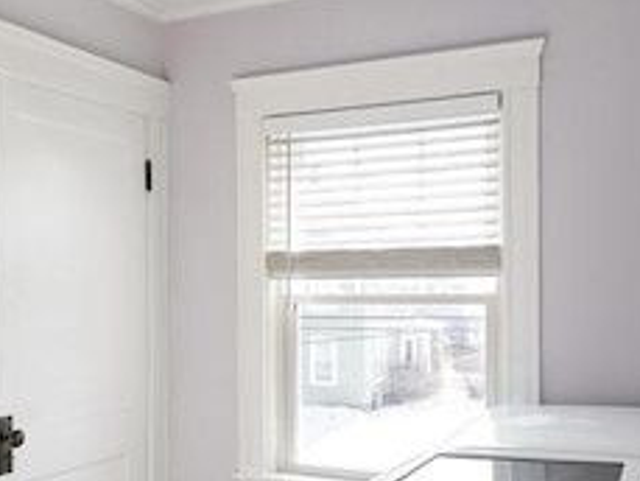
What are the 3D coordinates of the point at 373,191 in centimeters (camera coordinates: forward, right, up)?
(309, 19, 16)

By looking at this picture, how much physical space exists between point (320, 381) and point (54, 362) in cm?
98

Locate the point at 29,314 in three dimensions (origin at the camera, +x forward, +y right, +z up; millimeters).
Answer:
(2729, -953, -249)

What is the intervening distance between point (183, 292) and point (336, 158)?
811mm

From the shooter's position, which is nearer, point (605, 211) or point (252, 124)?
point (605, 211)

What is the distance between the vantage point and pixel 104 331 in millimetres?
3063

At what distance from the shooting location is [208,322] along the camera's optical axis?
330cm

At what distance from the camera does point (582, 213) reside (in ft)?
9.13

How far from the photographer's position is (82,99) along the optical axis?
3.02 meters

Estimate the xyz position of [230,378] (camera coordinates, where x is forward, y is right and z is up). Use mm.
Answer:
(3238, -352, -546)

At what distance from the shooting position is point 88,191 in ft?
9.95

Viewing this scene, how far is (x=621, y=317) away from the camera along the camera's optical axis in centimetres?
269

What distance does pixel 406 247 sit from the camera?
302cm

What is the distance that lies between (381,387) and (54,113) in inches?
58.3

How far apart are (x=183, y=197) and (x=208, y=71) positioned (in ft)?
1.62

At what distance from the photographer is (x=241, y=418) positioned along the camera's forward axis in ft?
10.4

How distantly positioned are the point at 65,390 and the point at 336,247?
109 centimetres

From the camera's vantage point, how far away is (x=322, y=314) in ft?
10.5

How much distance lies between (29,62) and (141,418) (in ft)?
4.43

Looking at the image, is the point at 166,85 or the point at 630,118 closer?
the point at 630,118
